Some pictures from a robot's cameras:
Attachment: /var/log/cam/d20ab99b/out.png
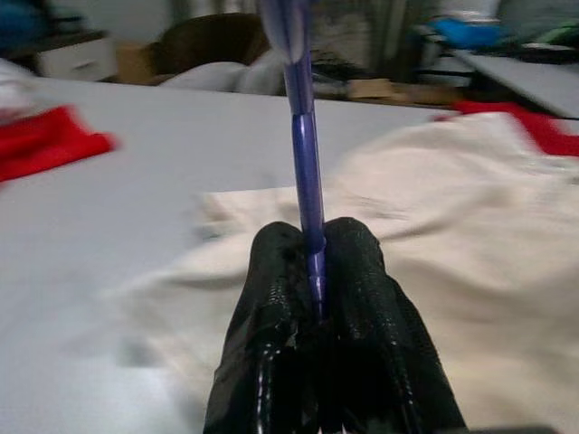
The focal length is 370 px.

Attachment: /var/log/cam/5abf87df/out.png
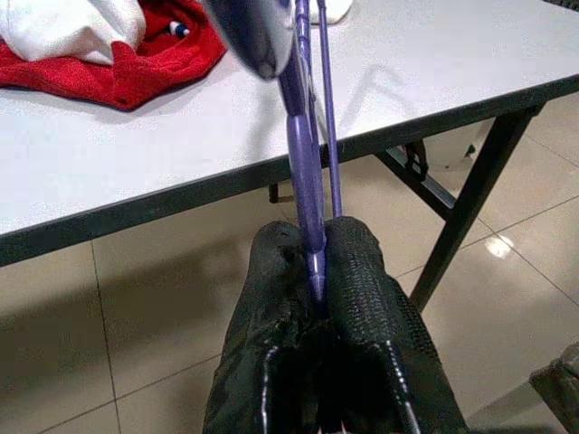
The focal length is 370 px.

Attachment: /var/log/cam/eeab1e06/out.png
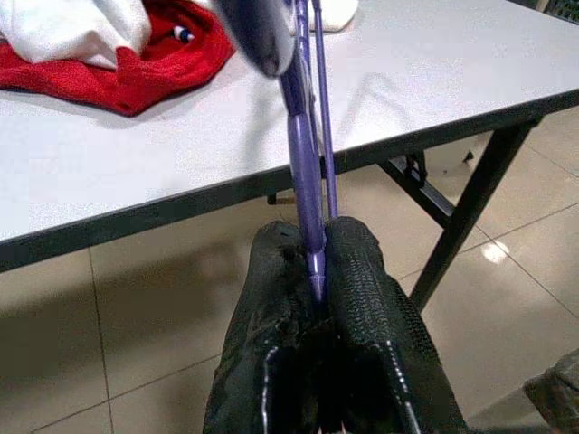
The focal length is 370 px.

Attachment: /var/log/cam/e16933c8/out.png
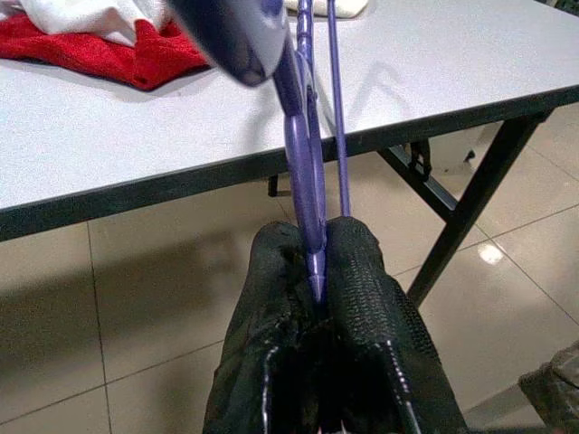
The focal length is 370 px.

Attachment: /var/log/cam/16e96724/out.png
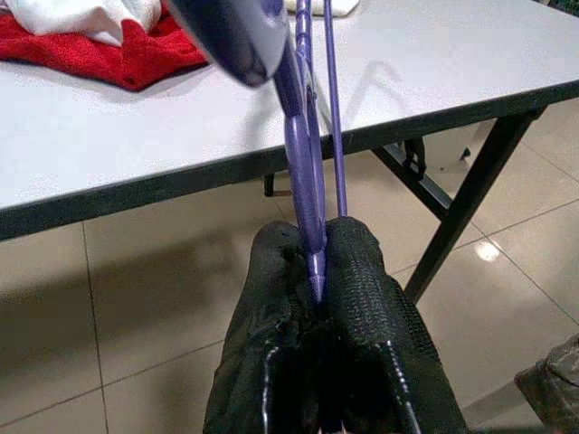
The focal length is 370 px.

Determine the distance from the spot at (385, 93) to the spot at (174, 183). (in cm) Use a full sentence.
The segment joining the spot at (385, 93) and the spot at (174, 183) has a length of 14.0 cm.
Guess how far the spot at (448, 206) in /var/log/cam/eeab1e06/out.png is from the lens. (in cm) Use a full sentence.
Along the camera's viewing axis, the spot at (448, 206) in /var/log/cam/eeab1e06/out.png is 53.9 cm out.
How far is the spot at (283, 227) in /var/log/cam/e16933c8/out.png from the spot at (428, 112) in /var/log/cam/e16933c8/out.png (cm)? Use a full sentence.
In the real scene, the spot at (283, 227) in /var/log/cam/e16933c8/out.png and the spot at (428, 112) in /var/log/cam/e16933c8/out.png are separated by 16.5 cm, point to point.
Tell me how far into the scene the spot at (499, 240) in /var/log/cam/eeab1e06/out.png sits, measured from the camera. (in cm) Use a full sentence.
The range from the camera to the spot at (499, 240) in /var/log/cam/eeab1e06/out.png is 112.7 cm.
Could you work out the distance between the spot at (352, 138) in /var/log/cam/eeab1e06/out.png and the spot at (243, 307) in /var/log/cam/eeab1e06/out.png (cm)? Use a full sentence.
A string stretched from the spot at (352, 138) in /var/log/cam/eeab1e06/out.png to the spot at (243, 307) in /var/log/cam/eeab1e06/out.png would measure 15.2 cm.
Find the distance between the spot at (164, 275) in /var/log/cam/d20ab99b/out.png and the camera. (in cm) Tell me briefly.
The depth of the spot at (164, 275) in /var/log/cam/d20ab99b/out.png is 22.6 cm.
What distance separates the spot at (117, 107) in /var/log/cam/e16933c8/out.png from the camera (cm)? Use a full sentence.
Seen from the camera, the spot at (117, 107) in /var/log/cam/e16933c8/out.png lies at a depth of 18.8 cm.
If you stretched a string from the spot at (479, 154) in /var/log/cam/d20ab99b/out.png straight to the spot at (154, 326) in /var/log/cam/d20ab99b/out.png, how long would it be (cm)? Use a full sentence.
As the crow flies, the spot at (479, 154) in /var/log/cam/d20ab99b/out.png to the spot at (154, 326) in /var/log/cam/d20ab99b/out.png is 32.2 cm.
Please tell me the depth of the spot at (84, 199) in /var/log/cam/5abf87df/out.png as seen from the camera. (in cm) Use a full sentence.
The range from the camera to the spot at (84, 199) in /var/log/cam/5abf87df/out.png is 15.6 cm.
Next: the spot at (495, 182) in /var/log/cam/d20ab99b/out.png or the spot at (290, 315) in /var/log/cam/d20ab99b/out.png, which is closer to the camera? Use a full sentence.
Of the spot at (495, 182) in /var/log/cam/d20ab99b/out.png and the spot at (290, 315) in /var/log/cam/d20ab99b/out.png, nearest the camera position is the spot at (290, 315) in /var/log/cam/d20ab99b/out.png.
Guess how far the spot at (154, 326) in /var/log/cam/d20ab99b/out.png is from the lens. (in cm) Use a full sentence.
The camera's distance to the spot at (154, 326) in /var/log/cam/d20ab99b/out.png comes out to 21.6 cm.
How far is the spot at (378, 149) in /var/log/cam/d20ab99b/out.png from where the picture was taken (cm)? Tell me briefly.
The depth of the spot at (378, 149) in /var/log/cam/d20ab99b/out.png is 36.1 cm.
